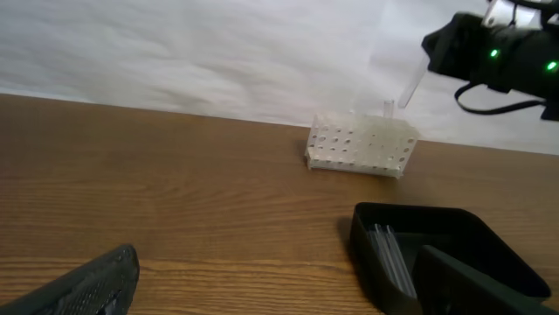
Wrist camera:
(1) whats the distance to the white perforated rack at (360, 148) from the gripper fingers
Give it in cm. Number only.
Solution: 42.9
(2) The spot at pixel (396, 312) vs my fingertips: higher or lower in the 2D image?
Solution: lower
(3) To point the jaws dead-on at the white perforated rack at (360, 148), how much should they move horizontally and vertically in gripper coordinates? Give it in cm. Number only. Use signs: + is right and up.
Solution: 12.7, -13.2
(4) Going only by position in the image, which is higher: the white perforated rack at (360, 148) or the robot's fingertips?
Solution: the white perforated rack at (360, 148)
